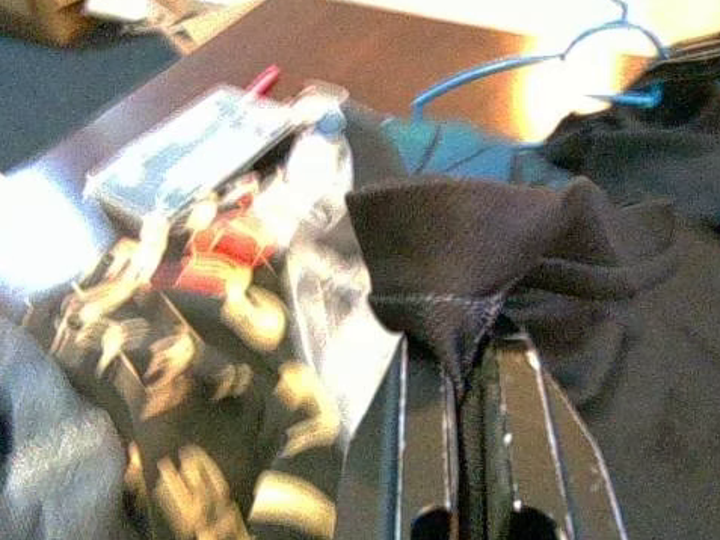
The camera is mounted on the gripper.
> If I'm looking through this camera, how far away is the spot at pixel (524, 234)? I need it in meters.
About 0.09 m.
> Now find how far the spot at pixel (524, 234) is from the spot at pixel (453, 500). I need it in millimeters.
About 40 mm.
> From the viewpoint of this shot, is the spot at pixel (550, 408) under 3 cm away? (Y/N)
N.
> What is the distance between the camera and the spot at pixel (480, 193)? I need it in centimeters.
About 9 cm.
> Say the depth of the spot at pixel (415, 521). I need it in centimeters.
About 7 cm.
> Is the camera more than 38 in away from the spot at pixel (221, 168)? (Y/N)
N.
